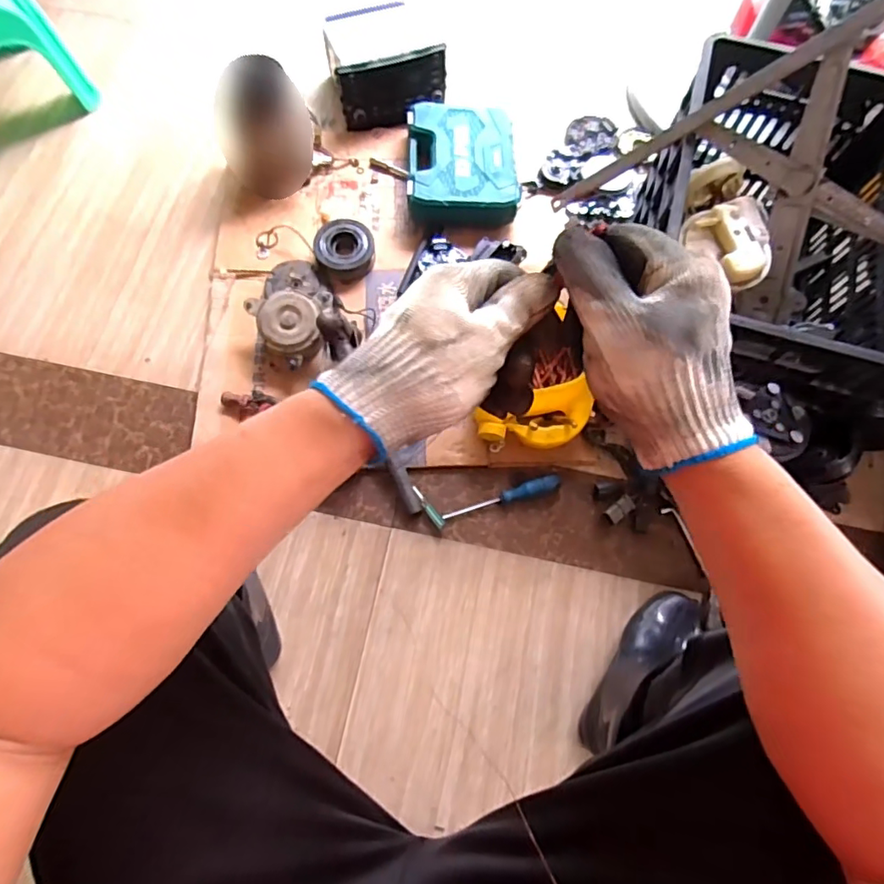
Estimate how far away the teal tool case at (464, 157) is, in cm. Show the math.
Opposite edges: (464, 107), (464, 227)
Physical span ~ 22.5 cm
Span in the image = 227 - 107 = 120 px
Focal length ~ 540 px
Distance = focal length * physical span / span in the image = 540 * 22.5 / 120 = 101.2 cm
